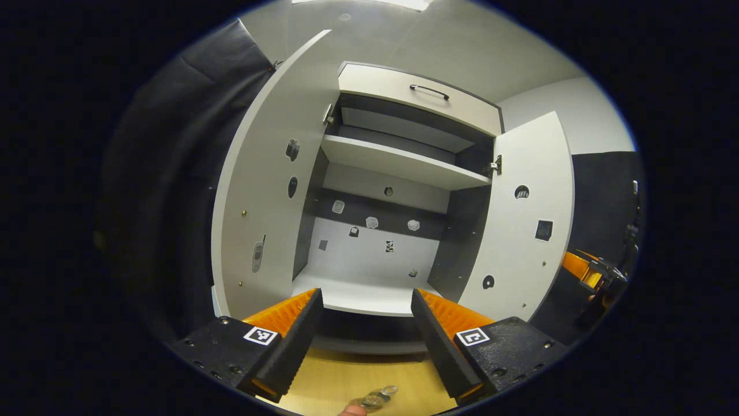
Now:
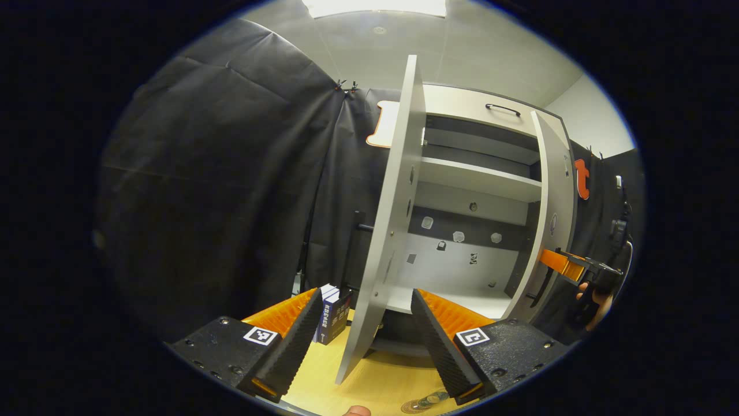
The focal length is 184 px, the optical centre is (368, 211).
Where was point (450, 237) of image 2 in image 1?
[363, 222]
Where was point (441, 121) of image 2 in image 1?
[357, 100]
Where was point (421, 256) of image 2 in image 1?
[333, 242]
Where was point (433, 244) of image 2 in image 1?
[345, 229]
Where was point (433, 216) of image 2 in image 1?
[345, 201]
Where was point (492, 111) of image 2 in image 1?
[417, 92]
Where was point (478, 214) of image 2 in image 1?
[394, 199]
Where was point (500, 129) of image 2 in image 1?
[423, 111]
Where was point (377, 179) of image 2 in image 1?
hidden
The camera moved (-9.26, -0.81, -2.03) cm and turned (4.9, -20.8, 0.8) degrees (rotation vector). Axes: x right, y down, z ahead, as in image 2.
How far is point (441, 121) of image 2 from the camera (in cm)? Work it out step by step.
In image 1: (357, 100)
Lens distortion: too large to triangulate
Estimated depth: about 45.9 cm
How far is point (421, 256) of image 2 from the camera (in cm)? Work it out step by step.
In image 1: (333, 242)
Lens distortion: too large to triangulate
Estimated depth: about 65.9 cm
